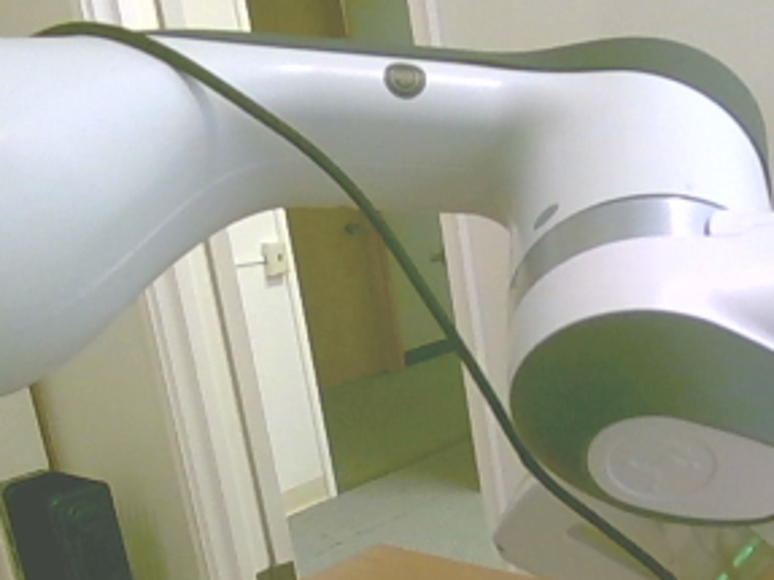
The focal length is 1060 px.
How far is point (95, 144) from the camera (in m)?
0.309
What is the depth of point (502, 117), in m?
0.383
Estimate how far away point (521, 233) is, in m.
0.362
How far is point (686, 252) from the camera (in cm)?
31.3
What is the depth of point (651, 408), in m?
0.304
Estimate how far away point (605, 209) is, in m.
0.330
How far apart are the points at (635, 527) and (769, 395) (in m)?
0.150
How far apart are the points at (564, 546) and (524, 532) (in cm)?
1.9
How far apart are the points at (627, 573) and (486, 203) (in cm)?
17.2
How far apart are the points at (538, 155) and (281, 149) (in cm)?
9.0
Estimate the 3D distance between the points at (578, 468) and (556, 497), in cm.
12.4
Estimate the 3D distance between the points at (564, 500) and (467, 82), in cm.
17.4
